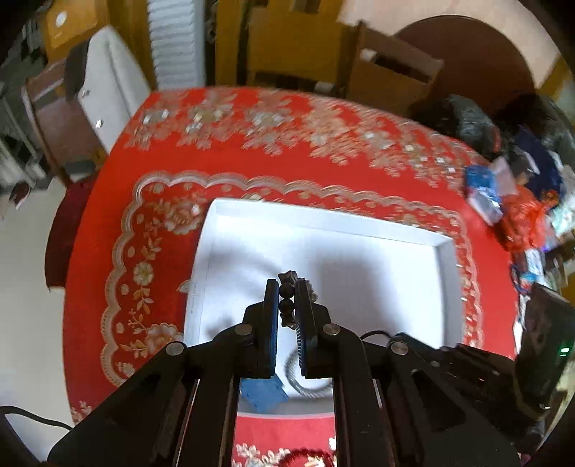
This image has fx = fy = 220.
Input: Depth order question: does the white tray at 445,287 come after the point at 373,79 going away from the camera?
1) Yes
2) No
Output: 2)
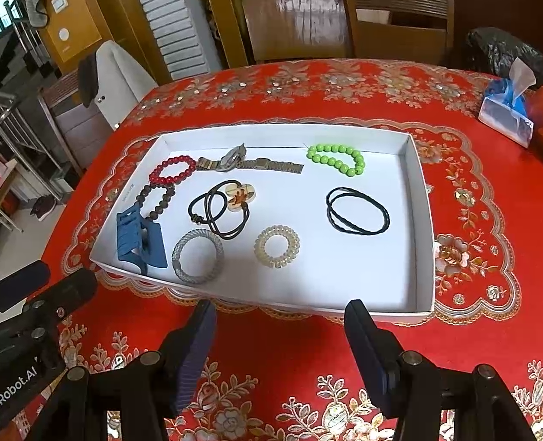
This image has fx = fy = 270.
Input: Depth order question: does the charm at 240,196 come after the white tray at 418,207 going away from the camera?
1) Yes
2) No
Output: 1)
